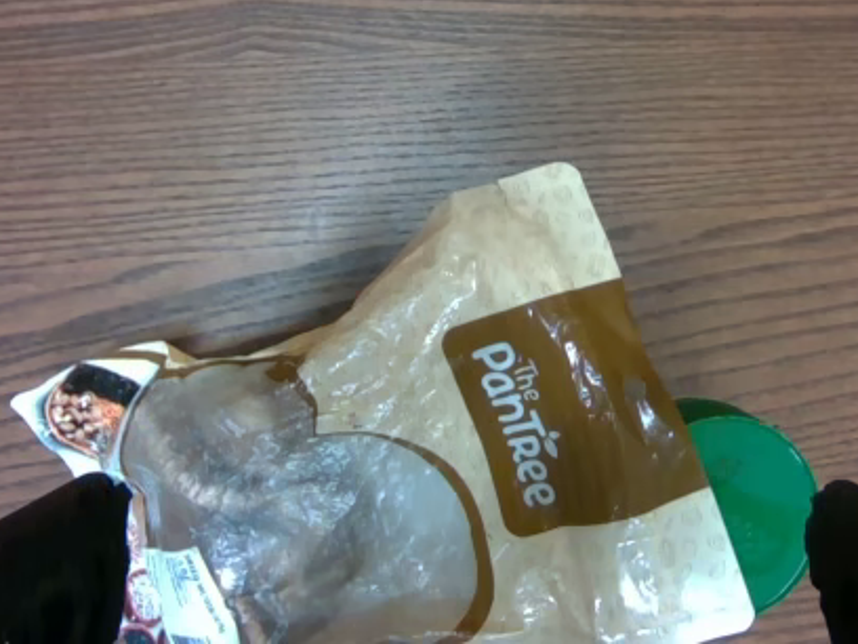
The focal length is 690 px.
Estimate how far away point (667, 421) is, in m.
0.20
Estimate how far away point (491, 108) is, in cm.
28.1
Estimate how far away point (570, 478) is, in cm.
20.6
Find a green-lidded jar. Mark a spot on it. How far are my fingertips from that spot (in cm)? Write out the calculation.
Where the fingertips would meet: pixel (482, 513), depth ≈ 9.5 cm
Green-lidded jar: pixel (758, 472), depth ≈ 21.0 cm
Forward = object depth − fingertip depth = 21.0 − 9.5 = 11.5 cm
Right of the fingertips ≈ 8.5 cm
Down from the fingertips ≈ 3.0 cm
Distance = √(forward² + right² + down²) = √(11.5² + 8.5² + 3.0²) = 14.6 cm
